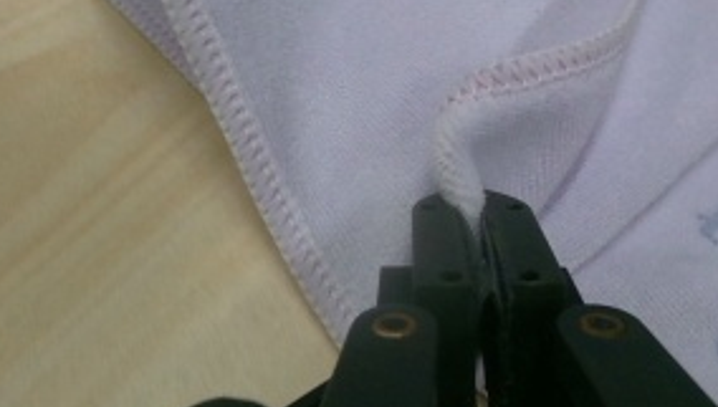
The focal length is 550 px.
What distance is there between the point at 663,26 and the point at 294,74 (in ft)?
0.386

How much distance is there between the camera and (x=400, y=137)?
117 millimetres

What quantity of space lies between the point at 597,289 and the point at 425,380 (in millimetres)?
70

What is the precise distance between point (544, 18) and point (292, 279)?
0.099m

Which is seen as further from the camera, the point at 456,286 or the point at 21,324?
the point at 21,324

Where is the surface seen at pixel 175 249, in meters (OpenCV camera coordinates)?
(-0.038, 0.010, 0.120)

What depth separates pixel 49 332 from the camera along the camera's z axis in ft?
0.363

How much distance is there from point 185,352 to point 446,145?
6.5 centimetres

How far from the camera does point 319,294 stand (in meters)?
0.096

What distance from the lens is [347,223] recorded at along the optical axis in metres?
0.106

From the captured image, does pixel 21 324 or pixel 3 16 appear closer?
pixel 21 324

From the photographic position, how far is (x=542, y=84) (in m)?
0.120

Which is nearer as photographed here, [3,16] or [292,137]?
[292,137]

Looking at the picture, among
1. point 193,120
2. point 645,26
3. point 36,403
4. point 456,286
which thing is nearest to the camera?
point 456,286

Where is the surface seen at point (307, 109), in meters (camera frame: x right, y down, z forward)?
(-0.010, -0.019, 0.112)

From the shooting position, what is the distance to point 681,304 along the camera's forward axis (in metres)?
0.116

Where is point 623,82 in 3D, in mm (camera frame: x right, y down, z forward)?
(74, -34, 146)

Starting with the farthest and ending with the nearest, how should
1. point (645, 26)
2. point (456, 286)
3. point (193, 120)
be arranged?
1. point (645, 26)
2. point (193, 120)
3. point (456, 286)

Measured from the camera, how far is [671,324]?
0.113 meters

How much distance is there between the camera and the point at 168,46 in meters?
0.130

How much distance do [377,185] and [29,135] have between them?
0.257 ft

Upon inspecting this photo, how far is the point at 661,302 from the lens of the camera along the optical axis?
0.379ft

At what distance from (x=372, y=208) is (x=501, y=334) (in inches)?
1.57
